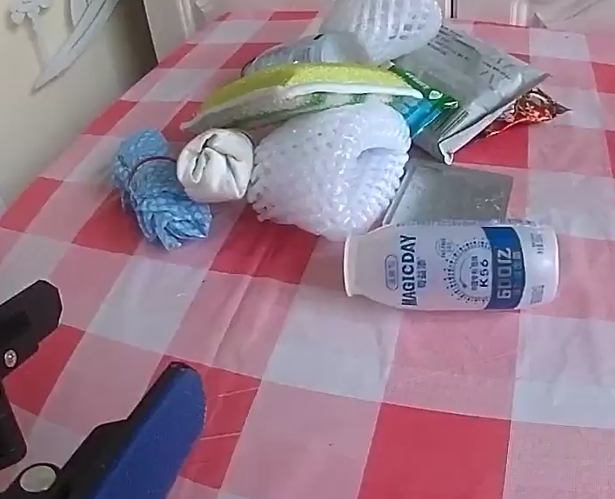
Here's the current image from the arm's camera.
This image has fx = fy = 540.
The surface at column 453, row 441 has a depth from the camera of 19.1 cm.
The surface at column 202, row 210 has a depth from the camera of 29.2 cm.
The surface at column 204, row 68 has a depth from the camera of 47.1 cm.
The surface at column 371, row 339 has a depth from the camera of 23.2 cm.
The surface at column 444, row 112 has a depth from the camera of 31.2 cm.
